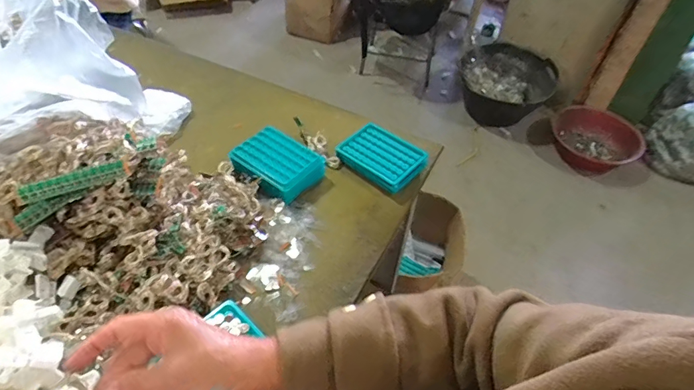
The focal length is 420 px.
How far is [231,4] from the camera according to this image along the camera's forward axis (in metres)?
2.418

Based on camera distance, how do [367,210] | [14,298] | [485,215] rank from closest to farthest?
1. [14,298]
2. [367,210]
3. [485,215]

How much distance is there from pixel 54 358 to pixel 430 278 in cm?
79.1

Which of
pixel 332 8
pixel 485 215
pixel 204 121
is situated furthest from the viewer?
pixel 332 8

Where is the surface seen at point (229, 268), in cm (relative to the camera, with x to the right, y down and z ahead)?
(-15.7, 9.9, 56.4)

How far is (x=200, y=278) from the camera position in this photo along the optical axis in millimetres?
520

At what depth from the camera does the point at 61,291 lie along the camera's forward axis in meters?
0.503

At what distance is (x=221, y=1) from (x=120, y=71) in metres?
1.956

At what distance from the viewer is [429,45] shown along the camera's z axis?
202.5 cm

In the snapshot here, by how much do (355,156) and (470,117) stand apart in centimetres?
139.5

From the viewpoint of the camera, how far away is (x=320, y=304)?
0.548m

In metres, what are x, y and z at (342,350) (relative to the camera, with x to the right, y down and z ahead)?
(-0.004, 0.128, 0.348)

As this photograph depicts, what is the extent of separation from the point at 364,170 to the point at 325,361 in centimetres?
38.8

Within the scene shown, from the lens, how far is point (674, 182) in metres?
1.594

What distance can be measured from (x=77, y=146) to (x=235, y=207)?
202 mm

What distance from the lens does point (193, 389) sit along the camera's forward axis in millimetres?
320

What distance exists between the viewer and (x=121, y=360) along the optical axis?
0.329m

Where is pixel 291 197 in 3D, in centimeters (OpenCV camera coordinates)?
(-8.4, 0.5, 64.3)

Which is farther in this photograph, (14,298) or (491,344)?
(14,298)

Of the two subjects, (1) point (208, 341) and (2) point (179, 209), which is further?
(2) point (179, 209)

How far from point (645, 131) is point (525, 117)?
47.0 cm

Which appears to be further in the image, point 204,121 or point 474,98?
point 474,98

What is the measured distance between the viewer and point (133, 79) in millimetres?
646
